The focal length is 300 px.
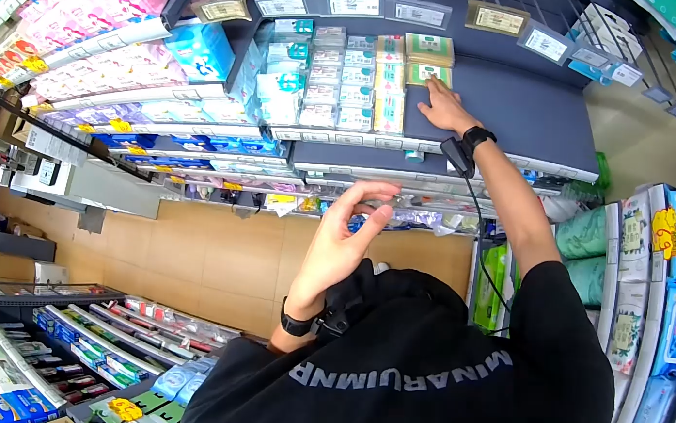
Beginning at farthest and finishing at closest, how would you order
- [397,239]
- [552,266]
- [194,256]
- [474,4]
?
[194,256] > [397,239] > [552,266] > [474,4]

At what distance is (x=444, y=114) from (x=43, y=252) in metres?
3.351

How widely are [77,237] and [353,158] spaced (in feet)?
8.453

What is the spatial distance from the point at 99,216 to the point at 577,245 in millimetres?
2942

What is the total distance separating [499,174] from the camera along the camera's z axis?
0.435 metres

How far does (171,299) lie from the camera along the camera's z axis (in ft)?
5.552

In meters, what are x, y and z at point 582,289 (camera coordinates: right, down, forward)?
(0.698, 0.219, 0.619)

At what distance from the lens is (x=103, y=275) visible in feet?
6.006

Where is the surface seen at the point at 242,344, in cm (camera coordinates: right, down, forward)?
(-13.8, 19.7, 39.6)

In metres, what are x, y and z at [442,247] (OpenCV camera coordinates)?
(0.572, 0.197, 1.561)

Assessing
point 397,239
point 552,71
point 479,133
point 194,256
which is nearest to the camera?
point 479,133

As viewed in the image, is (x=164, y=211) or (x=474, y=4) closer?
(x=474, y=4)

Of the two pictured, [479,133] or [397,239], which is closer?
[479,133]

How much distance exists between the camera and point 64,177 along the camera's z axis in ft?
3.396

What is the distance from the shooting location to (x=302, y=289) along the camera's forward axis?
0.354 m

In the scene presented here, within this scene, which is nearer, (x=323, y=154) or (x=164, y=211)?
(x=323, y=154)

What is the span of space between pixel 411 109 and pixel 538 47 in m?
0.379

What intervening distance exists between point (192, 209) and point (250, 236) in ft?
1.557

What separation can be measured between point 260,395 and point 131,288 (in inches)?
81.21

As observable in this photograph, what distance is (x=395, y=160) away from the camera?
0.848 metres

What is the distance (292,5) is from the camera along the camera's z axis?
0.311m

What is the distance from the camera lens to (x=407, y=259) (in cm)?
159.4

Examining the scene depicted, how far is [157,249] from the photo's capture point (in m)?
1.835
